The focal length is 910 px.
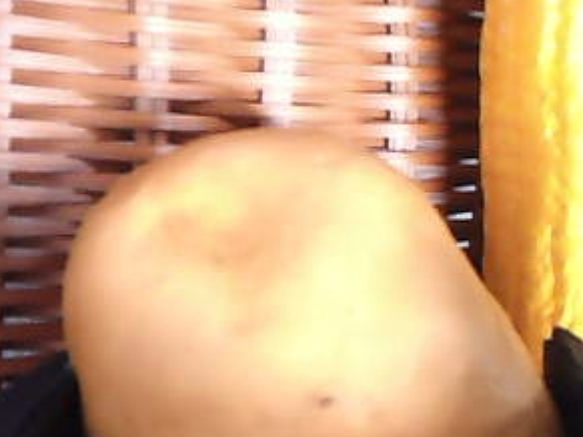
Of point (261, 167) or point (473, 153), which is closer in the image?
point (261, 167)

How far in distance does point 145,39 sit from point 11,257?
4.3 centimetres

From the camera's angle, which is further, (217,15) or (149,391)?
(217,15)

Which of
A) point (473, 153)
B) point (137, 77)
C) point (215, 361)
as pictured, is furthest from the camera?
point (473, 153)

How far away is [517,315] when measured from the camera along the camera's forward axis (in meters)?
0.159

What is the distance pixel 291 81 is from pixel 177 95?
0.022 meters

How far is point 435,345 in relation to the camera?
10.8 centimetres

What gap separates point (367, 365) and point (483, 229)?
3.38 inches

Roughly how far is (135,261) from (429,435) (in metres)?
0.040

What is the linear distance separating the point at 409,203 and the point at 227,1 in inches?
2.46

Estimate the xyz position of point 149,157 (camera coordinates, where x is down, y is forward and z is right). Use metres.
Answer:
(-0.011, 0.159, -0.025)

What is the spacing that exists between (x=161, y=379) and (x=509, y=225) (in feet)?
0.257

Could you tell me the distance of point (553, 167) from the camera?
5.99 inches

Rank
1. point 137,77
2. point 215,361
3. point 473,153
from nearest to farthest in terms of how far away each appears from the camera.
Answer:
point 215,361 < point 137,77 < point 473,153

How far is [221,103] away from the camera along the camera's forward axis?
0.163 metres

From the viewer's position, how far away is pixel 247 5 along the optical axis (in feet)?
0.535

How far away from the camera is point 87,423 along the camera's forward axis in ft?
0.379

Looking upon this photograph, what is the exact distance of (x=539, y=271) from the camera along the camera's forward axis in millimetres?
154

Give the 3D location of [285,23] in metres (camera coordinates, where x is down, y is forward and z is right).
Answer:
(-0.036, 0.165, -0.001)

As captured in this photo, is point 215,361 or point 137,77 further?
point 137,77

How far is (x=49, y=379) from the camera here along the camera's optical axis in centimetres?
11.5

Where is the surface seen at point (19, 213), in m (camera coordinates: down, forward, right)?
(-0.001, 0.153, -0.045)

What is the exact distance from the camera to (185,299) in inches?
4.23
